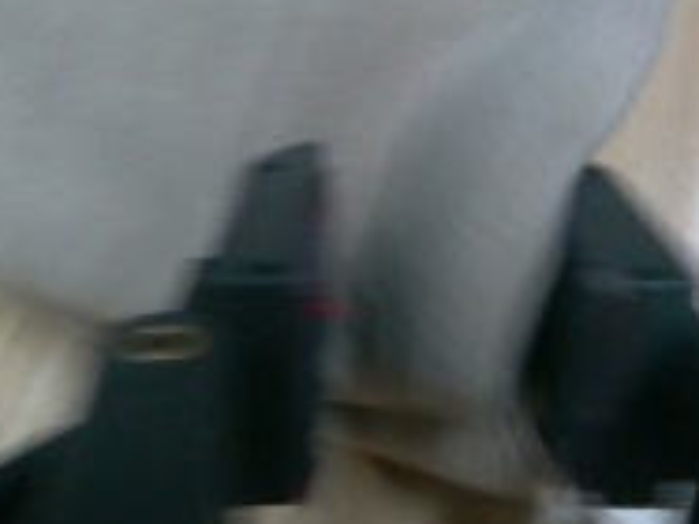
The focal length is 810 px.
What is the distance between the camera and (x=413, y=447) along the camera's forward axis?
95 mm

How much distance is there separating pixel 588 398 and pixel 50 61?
8.9cm

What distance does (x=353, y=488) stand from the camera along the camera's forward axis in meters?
0.104

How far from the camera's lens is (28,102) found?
115 millimetres

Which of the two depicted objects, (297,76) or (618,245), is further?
(297,76)

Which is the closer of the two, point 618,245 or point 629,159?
point 618,245

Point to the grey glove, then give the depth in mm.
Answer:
(117, 61), 117 mm

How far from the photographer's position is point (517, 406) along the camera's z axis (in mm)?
88

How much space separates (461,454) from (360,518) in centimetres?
1.8

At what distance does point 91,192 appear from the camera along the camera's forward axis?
4.29 inches

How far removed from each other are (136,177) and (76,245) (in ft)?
0.039

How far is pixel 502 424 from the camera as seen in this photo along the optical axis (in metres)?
0.089

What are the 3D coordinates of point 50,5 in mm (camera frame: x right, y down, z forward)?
(-46, -39, 121)

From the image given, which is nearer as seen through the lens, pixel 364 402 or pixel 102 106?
pixel 364 402

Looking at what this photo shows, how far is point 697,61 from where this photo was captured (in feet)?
0.432

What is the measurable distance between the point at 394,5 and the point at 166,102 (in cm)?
3.6

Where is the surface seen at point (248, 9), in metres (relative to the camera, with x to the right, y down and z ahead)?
(-0.015, -0.038, 0.119)

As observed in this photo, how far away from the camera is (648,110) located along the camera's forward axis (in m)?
0.127
